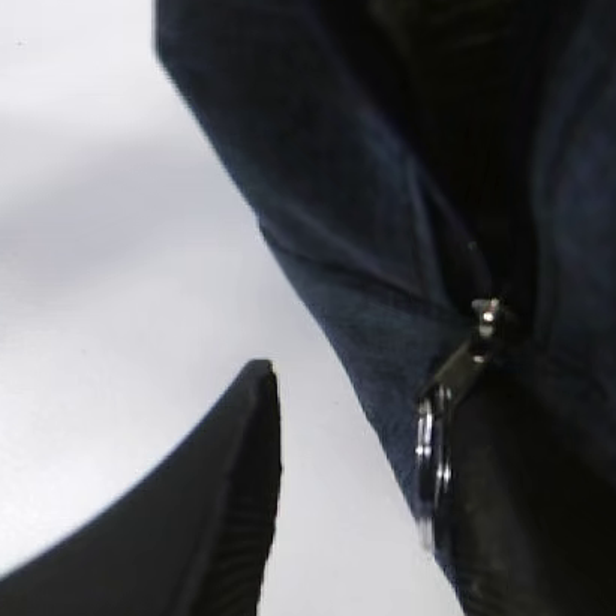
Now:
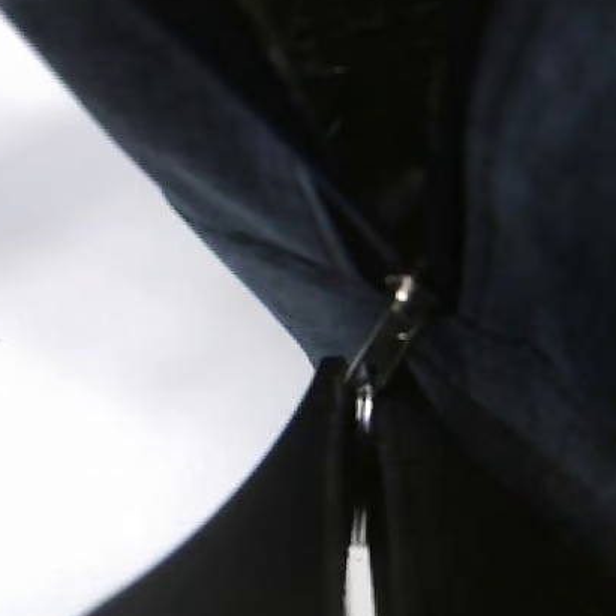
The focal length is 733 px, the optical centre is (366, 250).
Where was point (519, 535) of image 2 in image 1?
on the gripper
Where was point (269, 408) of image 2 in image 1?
[336, 423]
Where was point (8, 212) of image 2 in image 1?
[82, 235]
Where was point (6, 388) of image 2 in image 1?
[88, 401]
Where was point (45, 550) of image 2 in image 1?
hidden
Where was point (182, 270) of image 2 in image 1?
[248, 292]
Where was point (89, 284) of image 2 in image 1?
[161, 304]
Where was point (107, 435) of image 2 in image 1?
hidden
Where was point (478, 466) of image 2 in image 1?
on the gripper
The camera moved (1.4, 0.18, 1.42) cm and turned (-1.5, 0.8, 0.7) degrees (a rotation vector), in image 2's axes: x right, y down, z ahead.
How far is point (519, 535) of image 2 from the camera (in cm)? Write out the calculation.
Same point in image 1: it moves with the camera, so can't triangulate
Estimated depth ≈ 7.1 cm
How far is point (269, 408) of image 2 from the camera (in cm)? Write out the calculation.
Same point in image 1: (336, 423)
Lens distortion: small
Corrected for the turn = (336, 423) rotated by (1.5, -0.8, -0.7) degrees = (328, 403)
Parallax in x = 328 − 269 = 59 px
Pixels from centre = 328 − 366 = -38 px
Depth = (focal length × move right − pixels from centre × move ahead) ÷ parallax = (733 × 1.4 − (-38) × 1.42) ÷ 59 = (1026.2 − (-53.96)) ÷ 59 = 1080.16 ÷ 59 = 18.3 cm
